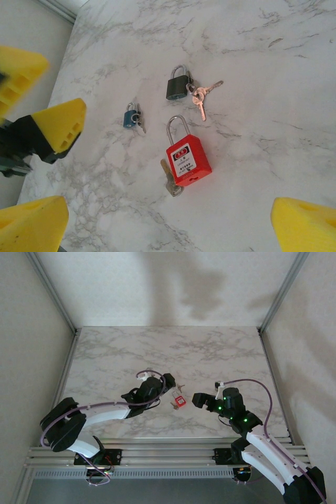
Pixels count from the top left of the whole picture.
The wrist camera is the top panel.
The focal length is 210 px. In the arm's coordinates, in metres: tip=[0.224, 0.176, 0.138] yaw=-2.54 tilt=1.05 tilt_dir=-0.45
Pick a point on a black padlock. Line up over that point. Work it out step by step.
Black padlock: at (177, 86)
Where the gripper would land: (262, 214)
Error right in the picture ≈ -0.077 m
Error up in the picture ≈ 0.158 m
Picture right, in the arm's axes = (cos(yaw), sin(yaw)) = (cos(-2.54), sin(-2.54)) = (-0.824, -0.566)
Picture up, in the arm's axes = (-sin(yaw), cos(yaw)) = (0.566, -0.824)
Move = error right × picture right + error up × picture up = -0.077 × (-0.824, -0.566) + 0.158 × (0.566, -0.824) = (0.153, -0.087) m
New position = tip + move = (0.224, 0.176) + (0.153, -0.087) = (0.377, 0.089) m
Length of the move = √(0.153² + (-0.087)²) = 0.176 m
Lined up before moving (within 0.02 m)? 0.176 ≥ 0.02, so no
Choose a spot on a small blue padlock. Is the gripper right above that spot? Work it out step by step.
Small blue padlock: at (129, 117)
Where the gripper would land: (262, 214)
Error right in the picture ≈ -0.176 m
Error up in the picture ≈ 0.147 m
Picture right, in the arm's axes = (cos(yaw), sin(yaw)) = (cos(-2.54), sin(-2.54)) = (-0.824, -0.566)
Picture up, in the arm's axes = (-sin(yaw), cos(yaw)) = (0.566, -0.824)
Move = error right × picture right + error up × picture up = -0.176 × (-0.824, -0.566) + 0.147 × (0.566, -0.824) = (0.228, -0.022) m
New position = tip + move = (0.224, 0.176) + (0.228, -0.022) = (0.452, 0.154) m
Length of the move = √(0.228² + (-0.022)²) = 0.229 m
Lined up (within 0.02 m)? 0.229 ≥ 0.02, so no
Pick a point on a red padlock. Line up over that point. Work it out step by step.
Red padlock: at (188, 159)
Where the gripper would land: (262, 214)
Error right in the picture ≈ -0.061 m
Error up in the picture ≈ 0.055 m
Picture right, in the arm's axes = (cos(yaw), sin(yaw)) = (cos(-2.54), sin(-2.54)) = (-0.824, -0.566)
Picture up, in the arm's axes = (-sin(yaw), cos(yaw)) = (0.566, -0.824)
Move = error right × picture right + error up × picture up = -0.061 × (-0.824, -0.566) + 0.055 × (0.566, -0.824) = (0.081, -0.011) m
New position = tip + move = (0.224, 0.176) + (0.081, -0.011) = (0.305, 0.165) m
Length of the move = √(0.081² + (-0.011)²) = 0.082 m
Lined up before moving (within 0.02 m)? 0.082 ≥ 0.02, so no
